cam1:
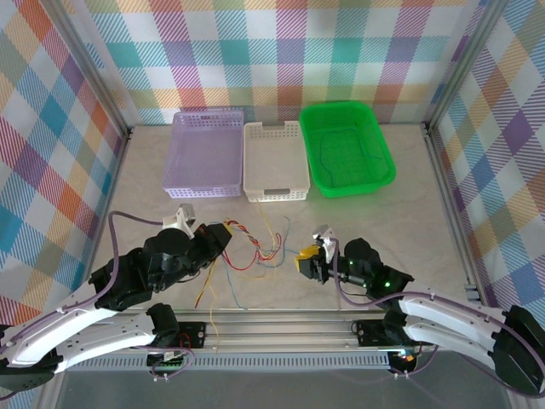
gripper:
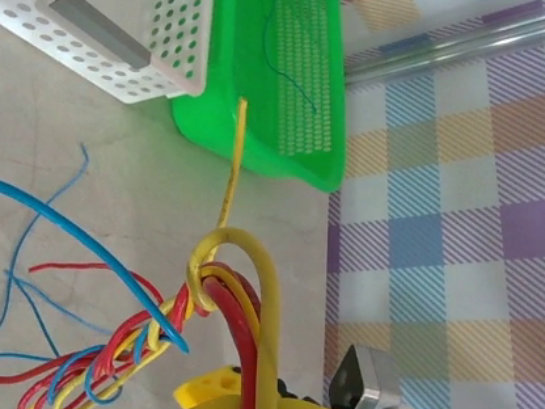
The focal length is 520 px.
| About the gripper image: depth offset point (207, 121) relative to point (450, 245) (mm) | -337 |
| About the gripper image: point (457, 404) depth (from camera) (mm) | 734 |
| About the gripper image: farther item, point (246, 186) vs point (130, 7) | point (246, 186) |
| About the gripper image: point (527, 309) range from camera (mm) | 735 |
